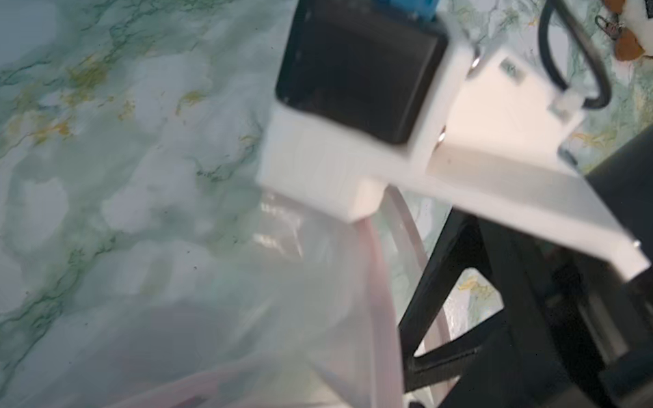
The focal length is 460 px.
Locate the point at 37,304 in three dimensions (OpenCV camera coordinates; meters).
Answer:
(-0.159, 0.051, 0.290)

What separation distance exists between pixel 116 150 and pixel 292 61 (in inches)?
9.71

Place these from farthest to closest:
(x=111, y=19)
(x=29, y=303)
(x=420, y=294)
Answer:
(x=111, y=19) → (x=29, y=303) → (x=420, y=294)

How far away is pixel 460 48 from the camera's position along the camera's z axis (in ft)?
0.283

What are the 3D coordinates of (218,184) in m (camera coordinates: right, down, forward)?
(-0.069, -0.014, 0.320)

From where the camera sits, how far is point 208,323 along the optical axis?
312mm

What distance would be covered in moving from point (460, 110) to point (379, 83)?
23 millimetres

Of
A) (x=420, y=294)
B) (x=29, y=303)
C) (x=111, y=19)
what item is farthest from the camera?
(x=111, y=19)

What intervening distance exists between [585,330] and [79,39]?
319 millimetres

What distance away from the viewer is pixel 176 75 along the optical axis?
1.046 feet

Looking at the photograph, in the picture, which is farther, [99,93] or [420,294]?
[99,93]

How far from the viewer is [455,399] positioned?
0.125 m

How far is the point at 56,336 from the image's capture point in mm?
291

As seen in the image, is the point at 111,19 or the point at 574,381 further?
the point at 111,19

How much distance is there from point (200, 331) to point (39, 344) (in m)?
0.084

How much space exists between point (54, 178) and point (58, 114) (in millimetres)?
37

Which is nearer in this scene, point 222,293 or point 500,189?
point 500,189

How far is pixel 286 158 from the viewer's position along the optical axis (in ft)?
0.330

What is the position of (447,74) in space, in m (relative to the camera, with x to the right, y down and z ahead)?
(0.025, -0.025, 0.088)

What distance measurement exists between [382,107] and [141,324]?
0.257m

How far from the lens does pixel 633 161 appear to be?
0.119 meters

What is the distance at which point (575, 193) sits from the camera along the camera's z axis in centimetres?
10.7

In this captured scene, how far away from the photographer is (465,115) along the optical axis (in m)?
0.102
